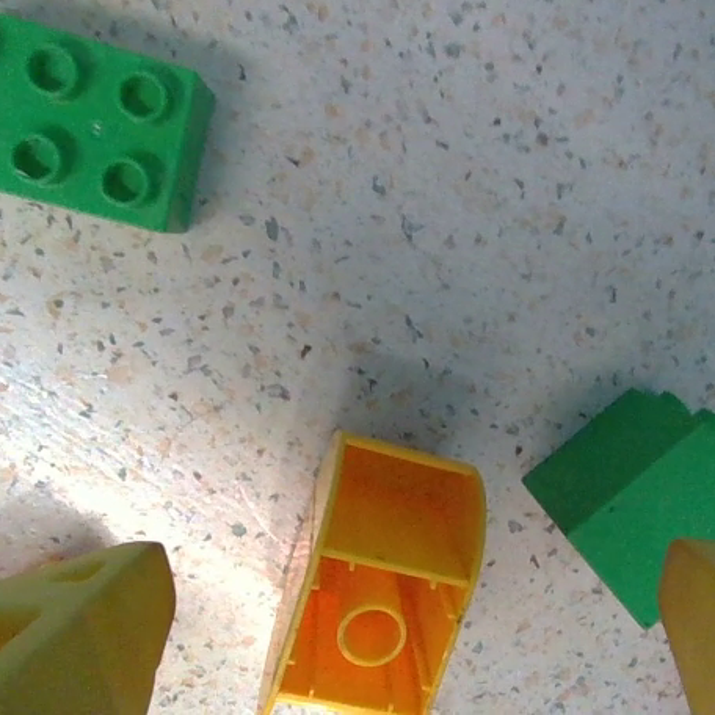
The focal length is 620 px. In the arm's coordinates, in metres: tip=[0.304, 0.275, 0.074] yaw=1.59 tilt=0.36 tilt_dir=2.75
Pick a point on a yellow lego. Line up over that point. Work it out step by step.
Yellow lego: pixel (381, 582)
Where the gripper would land: (381, 458)
Error right in the picture ~ -0.002 m
Error up in the picture ~ -0.019 m
Picture right, in the arm's axes = (cos(yaw), sin(yaw)) = (cos(1.59), sin(1.59)) = (-0.019, 1.000)
Picture up, in the arm's axes = (-sin(yaw), cos(yaw)) = (-1.000, -0.019)
Move = error right * picture right + error up * picture up = -0.002 * (-0.019, 1.000) + (-0.019) * (-1.000, -0.019) = (0.019, -0.002) m
Target = tip + move = (0.304, 0.275) + (0.019, -0.002) = (0.323, 0.273) m
Distance to move = sqrt(0.019**2 + (-0.002)**2) = 0.019 m
Already lined up (within 0.02 m)? 0.019 < 0.02, so yes
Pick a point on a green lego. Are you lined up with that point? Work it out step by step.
Green lego: pixel (36, 112)
Where the gripper would land: (381, 458)
Error right in the picture ~ -0.065 m
Error up in the picture ~ 0.076 m
Picture right, in the arm's axes = (cos(yaw), sin(yaw)) = (cos(1.59), sin(1.59)) = (-0.019, 1.000)
Picture up, in the arm's axes = (-sin(yaw), cos(yaw)) = (-1.000, -0.019)
Move = error right * picture right + error up * picture up = -0.065 * (-0.019, 1.000) + 0.076 * (-1.000, -0.019) = (-0.075, -0.066) m
Target = tip + move = (0.304, 0.275) + (-0.075, -0.066) = (0.229, 0.209) m
Distance to move = sqrt((-0.075)**2 + (-0.066)**2) = 0.100 m
Lined up (within 0.02 m)? 0.100 >= 0.02, so no
